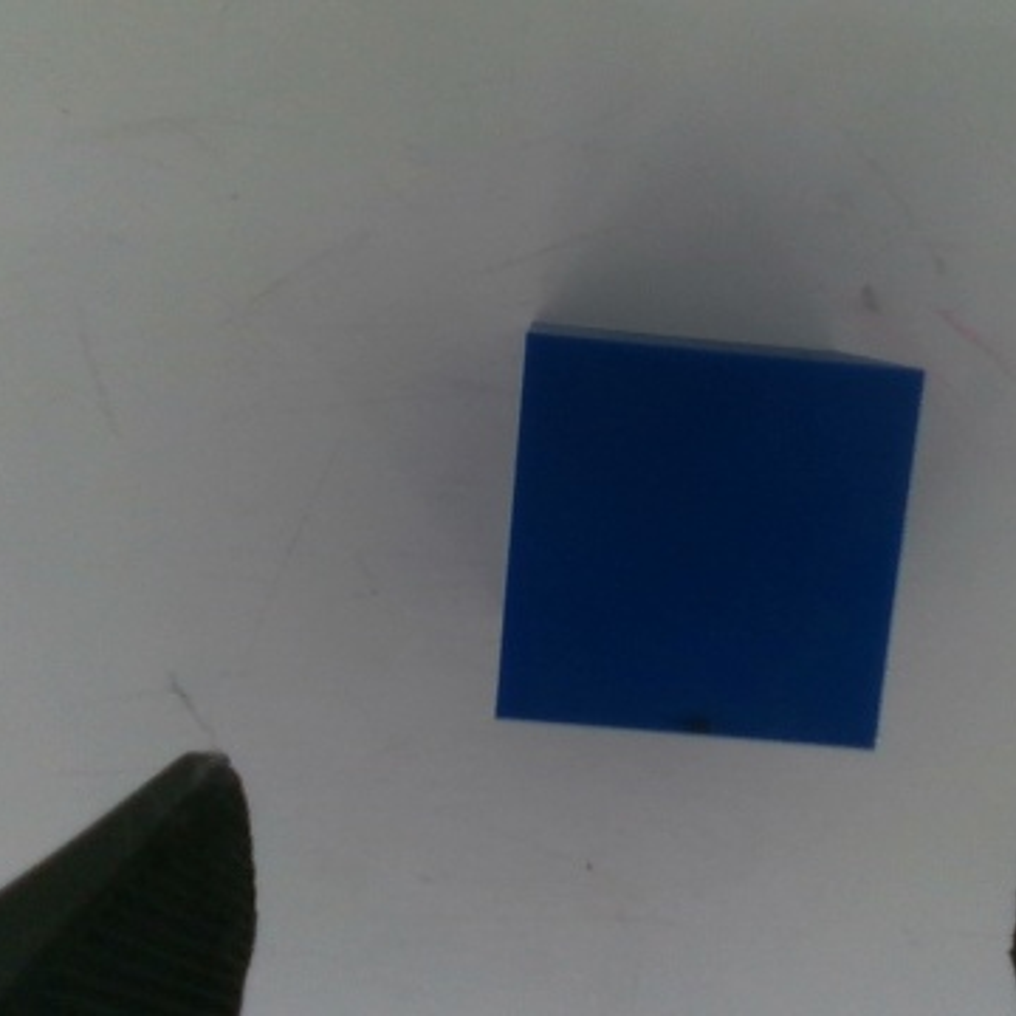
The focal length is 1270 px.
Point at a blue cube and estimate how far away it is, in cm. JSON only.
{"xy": [709, 537], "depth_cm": 16.7}
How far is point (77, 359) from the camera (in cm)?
21.6
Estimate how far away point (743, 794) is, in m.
0.225
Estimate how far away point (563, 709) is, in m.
0.169
